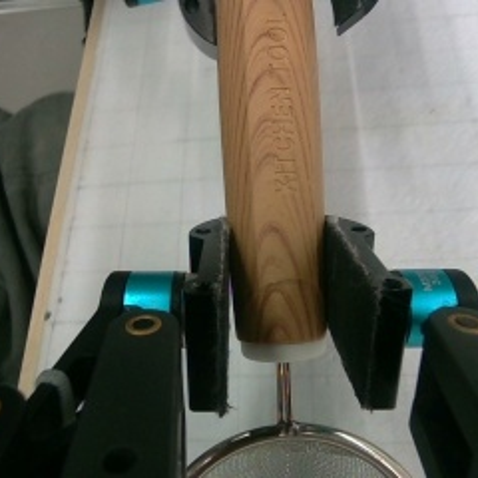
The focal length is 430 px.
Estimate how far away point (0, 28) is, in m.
1.267
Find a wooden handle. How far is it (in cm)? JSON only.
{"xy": [265, 28], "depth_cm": 8.9}
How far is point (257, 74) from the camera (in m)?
0.088
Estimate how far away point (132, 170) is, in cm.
18.8
